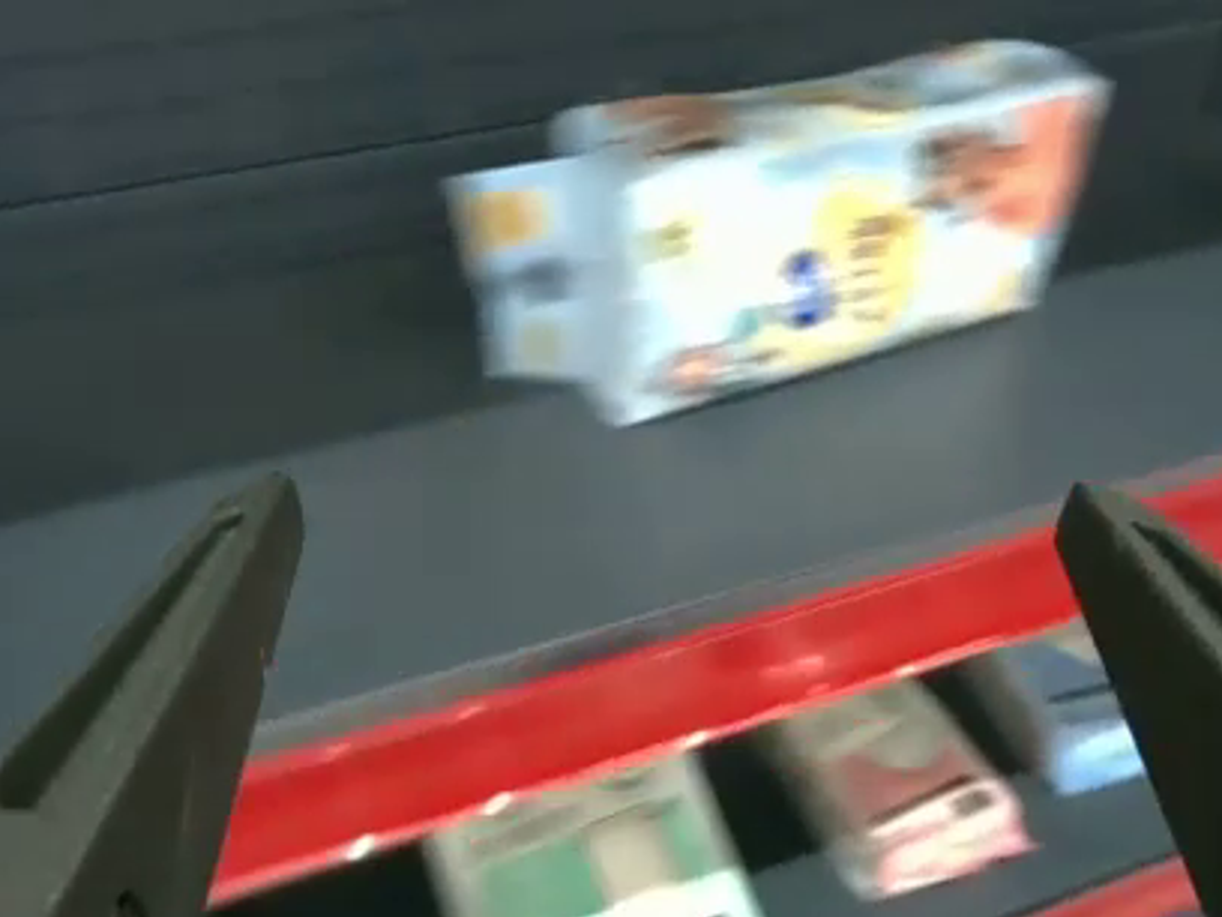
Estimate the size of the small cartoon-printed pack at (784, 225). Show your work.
True size ≈ 25.1 cm
Edges: (479, 293), (1082, 160)
Size in the image = √((1082 - 479)² + (293 - 160)²) = 617 px
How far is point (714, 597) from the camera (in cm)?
32.5
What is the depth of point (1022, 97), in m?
0.37
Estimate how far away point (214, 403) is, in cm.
43.3
